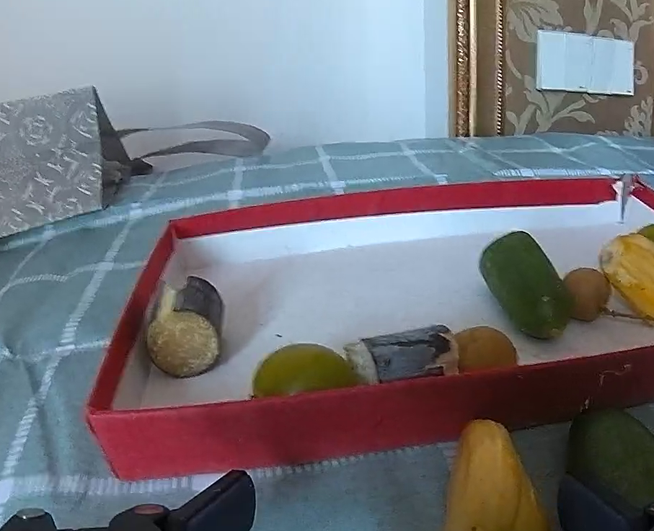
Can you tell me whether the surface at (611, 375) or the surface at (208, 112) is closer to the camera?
The nearer one is the surface at (611, 375).
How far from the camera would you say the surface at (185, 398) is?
Its depth is about 21.9 cm.
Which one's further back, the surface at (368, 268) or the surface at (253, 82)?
Farther: the surface at (253, 82)
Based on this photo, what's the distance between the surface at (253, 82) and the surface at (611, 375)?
roughly 68.1 cm
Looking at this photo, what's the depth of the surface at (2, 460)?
Maybe 19.0 cm.
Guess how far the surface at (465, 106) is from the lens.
Somewhere near 69.9 cm.
